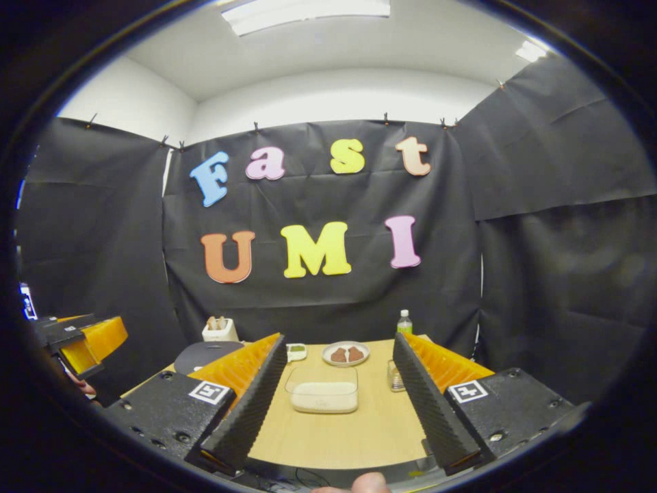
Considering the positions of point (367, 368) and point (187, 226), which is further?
point (187, 226)

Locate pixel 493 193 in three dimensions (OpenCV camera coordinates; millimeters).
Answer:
(899, -338, 915)

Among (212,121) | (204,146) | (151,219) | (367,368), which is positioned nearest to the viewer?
(367,368)

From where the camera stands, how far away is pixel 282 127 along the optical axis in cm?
117.9

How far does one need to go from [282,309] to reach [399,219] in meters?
0.844

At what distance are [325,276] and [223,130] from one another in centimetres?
140.7

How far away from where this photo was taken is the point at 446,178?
1.153m

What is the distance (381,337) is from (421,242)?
2.124 ft

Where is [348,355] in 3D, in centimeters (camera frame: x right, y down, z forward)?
(7.9, 52.3, 82.7)

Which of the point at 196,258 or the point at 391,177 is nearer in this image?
the point at 196,258

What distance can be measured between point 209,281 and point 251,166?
30.19 inches

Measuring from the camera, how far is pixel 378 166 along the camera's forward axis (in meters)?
1.201

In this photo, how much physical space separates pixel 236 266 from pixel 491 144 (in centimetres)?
164.5

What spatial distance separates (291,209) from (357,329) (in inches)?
32.43

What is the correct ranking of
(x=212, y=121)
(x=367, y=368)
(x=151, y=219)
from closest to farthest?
(x=367, y=368) < (x=151, y=219) < (x=212, y=121)

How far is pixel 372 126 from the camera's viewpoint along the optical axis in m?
1.222

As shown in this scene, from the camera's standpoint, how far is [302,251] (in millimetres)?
1168

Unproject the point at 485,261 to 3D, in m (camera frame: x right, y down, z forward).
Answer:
(0.886, 0.094, 1.007)

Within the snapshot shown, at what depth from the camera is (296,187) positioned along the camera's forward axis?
1.175 meters

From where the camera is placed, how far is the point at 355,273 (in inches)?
45.12

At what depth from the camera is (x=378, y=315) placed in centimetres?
111.5

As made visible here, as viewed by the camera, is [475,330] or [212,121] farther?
[212,121]

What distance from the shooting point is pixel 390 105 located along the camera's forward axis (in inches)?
52.22
